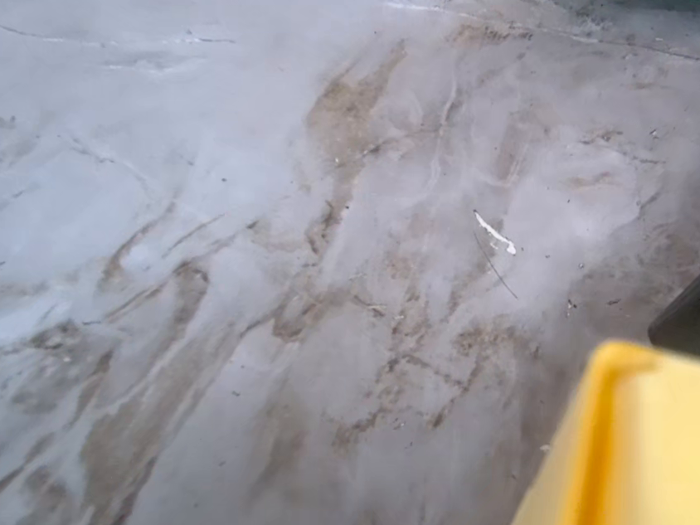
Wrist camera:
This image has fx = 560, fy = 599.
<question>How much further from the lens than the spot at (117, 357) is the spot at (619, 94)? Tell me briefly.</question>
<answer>by 0.037m</answer>
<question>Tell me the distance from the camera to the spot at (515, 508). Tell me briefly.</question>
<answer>0.125m.</answer>
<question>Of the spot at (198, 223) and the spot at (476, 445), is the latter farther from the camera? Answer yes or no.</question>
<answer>no</answer>
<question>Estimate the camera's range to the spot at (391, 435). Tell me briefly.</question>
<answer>Maybe 0.140m.</answer>
